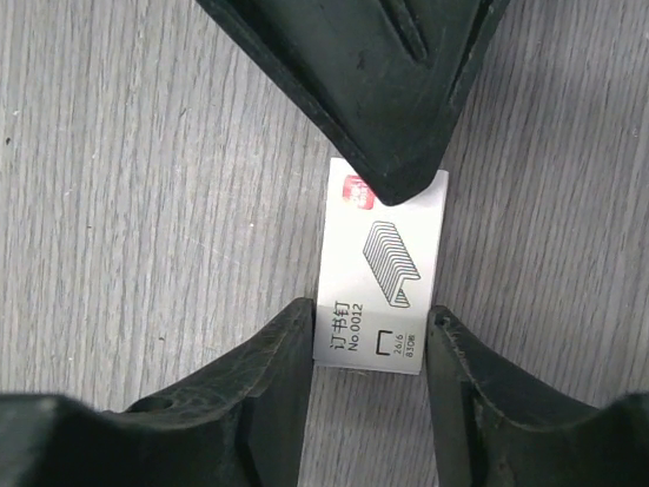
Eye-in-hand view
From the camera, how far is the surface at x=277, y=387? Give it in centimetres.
9.2
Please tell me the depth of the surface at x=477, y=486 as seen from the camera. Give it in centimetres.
6.8
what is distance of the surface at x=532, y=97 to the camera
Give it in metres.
0.138
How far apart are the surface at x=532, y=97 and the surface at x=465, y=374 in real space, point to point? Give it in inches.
3.5
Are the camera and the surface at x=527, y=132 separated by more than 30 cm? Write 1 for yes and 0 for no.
0
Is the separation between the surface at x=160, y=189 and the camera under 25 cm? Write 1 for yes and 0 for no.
1
